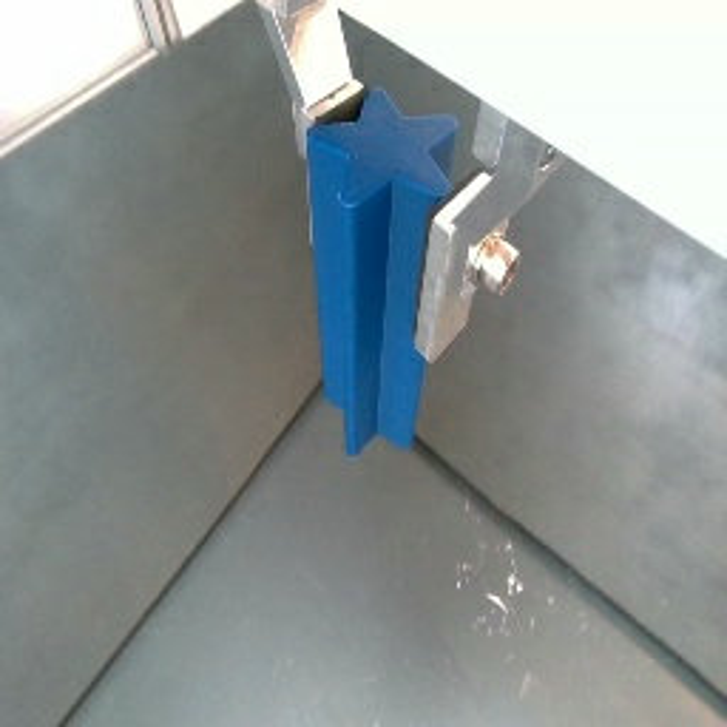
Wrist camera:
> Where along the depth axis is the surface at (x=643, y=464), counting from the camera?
265 mm.
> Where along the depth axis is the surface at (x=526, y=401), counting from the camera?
296 mm.
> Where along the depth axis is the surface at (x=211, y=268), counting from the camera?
311 mm.
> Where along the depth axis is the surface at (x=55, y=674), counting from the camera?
260 mm.
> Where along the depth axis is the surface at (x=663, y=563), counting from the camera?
260 mm.
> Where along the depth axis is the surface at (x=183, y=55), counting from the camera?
298 mm.
